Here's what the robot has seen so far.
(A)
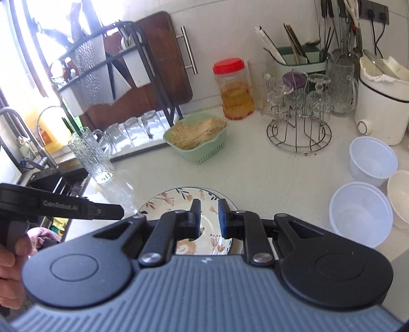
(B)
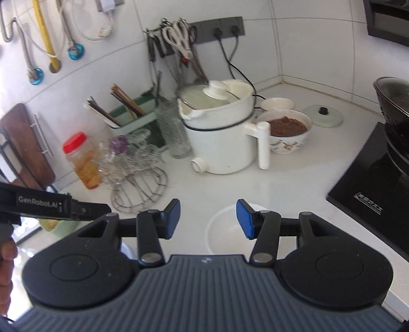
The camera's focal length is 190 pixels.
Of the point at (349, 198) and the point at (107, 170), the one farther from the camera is the point at (107, 170).
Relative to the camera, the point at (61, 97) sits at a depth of 444 millimeters.
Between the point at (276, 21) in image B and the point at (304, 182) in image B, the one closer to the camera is the point at (304, 182) in image B.
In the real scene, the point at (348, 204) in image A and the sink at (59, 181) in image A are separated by 937 millimeters, point to point.
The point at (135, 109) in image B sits 516 millimeters from the camera.
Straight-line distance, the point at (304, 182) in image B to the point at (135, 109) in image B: 487 millimeters.
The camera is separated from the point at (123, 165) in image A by 523 millimeters.
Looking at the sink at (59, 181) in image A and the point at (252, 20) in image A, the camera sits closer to the point at (252, 20) in image A.
